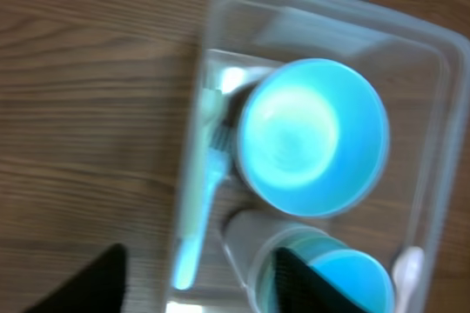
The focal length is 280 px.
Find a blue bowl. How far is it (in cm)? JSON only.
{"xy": [312, 129], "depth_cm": 26.0}
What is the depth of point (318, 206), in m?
0.232
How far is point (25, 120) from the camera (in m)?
0.241
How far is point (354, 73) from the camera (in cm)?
21.0
